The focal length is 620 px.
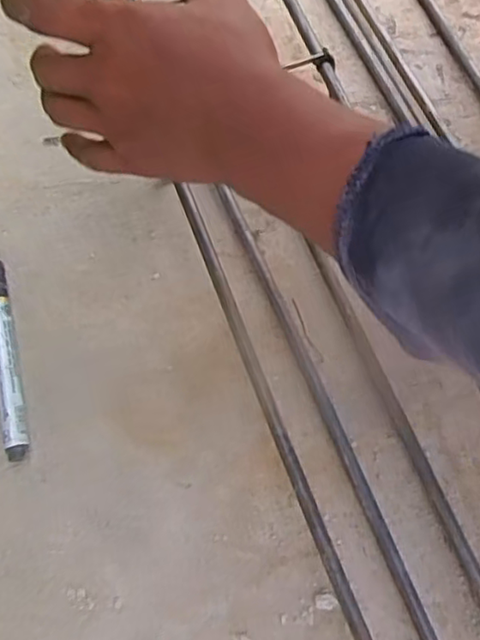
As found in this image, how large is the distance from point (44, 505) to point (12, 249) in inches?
7.43

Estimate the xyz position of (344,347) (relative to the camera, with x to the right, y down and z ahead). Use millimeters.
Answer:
(73, 19, 437)

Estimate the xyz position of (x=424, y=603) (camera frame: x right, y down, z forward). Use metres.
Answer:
(0.113, 0.173, 0.382)

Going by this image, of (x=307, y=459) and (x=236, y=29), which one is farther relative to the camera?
(x=307, y=459)

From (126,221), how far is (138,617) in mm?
271

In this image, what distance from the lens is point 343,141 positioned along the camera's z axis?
0.849 feet

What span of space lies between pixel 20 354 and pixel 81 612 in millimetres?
171

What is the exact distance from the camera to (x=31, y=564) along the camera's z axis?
0.399m

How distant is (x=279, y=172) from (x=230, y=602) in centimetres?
26.4

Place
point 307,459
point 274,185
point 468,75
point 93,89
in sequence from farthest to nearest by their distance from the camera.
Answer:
point 468,75 > point 307,459 > point 93,89 > point 274,185

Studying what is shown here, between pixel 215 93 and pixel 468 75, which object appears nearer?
pixel 215 93

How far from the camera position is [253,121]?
27.8 cm

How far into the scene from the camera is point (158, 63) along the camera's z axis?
0.298 m

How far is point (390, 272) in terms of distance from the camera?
24.0cm

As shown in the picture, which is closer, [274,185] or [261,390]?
[274,185]

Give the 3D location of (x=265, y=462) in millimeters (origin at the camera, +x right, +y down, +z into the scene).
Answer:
(17, 94, 412)

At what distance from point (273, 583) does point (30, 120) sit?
1.295 feet

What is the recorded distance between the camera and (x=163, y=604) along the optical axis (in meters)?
0.387

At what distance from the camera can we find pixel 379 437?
413mm

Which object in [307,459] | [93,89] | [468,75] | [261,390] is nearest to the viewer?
[93,89]

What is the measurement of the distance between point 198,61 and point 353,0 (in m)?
0.313

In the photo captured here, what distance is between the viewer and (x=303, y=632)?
0.379 meters

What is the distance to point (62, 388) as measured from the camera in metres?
0.435
